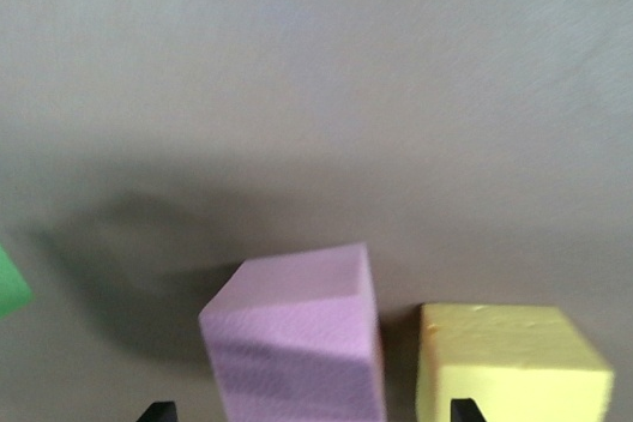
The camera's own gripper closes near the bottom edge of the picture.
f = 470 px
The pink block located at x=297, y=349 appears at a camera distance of 6.2 in.
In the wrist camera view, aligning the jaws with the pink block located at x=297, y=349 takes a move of 0.2 in to the left and 0.9 in up.
